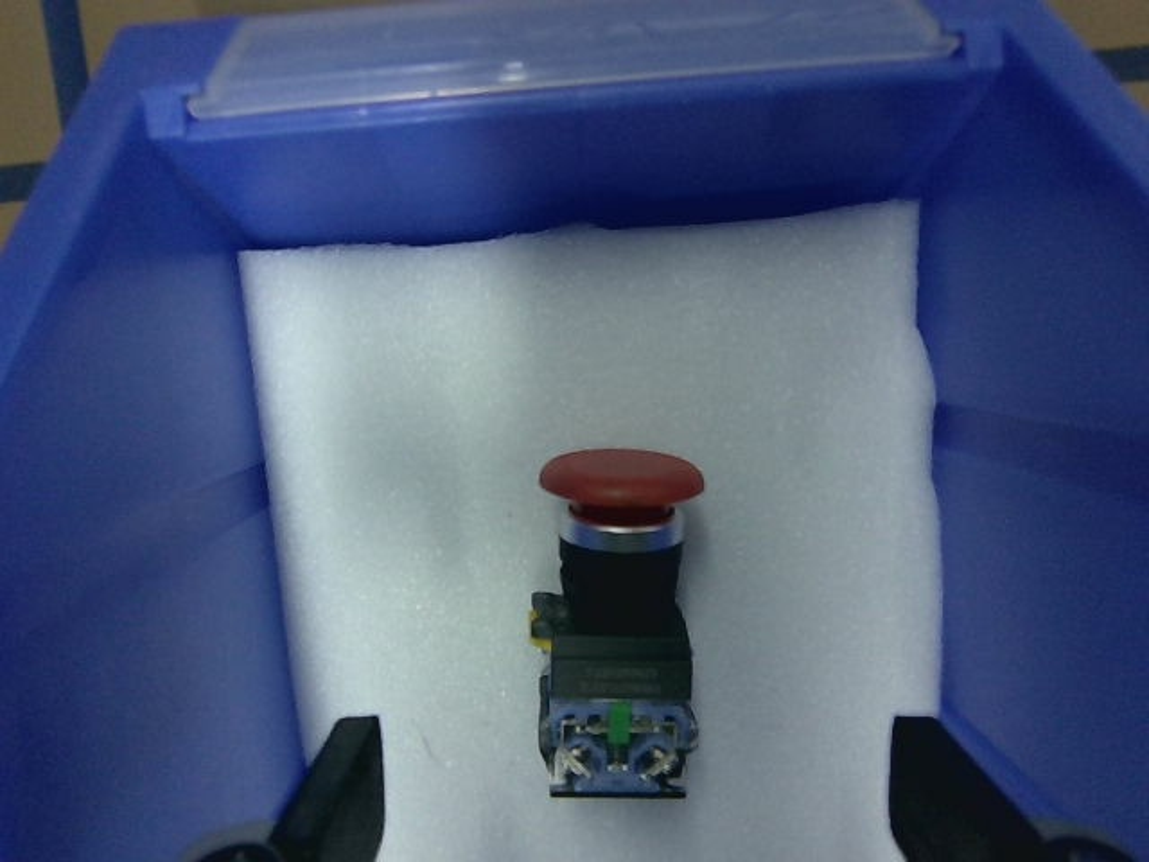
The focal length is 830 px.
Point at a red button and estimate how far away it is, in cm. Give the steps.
Pixel: (613, 485)
Opposite edges: (543, 487), (702, 487)
Apparent size = 702 − 543 = 159 px
Actual size ≈ 3.6 cm
Distance = focal length × actual size / apparent size = 830 × 3.6 / 159 = 18.8 cm
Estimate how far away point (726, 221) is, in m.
0.209
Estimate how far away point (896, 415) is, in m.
0.213
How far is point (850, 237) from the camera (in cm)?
20.8
